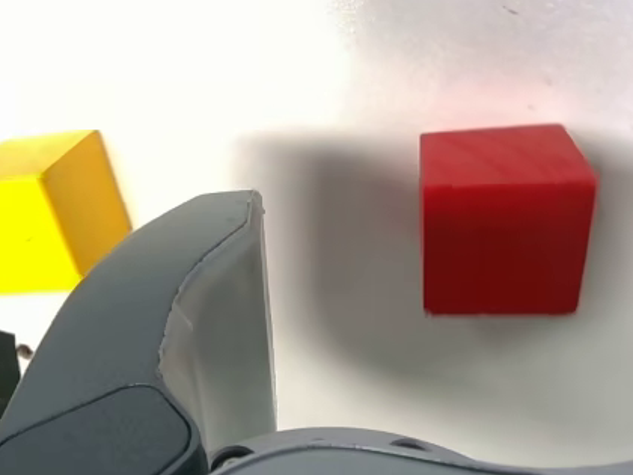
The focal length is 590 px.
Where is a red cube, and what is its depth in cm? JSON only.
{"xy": [505, 219], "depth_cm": 14.4}
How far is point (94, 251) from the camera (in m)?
0.194
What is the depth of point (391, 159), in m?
0.186
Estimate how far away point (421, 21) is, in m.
0.163
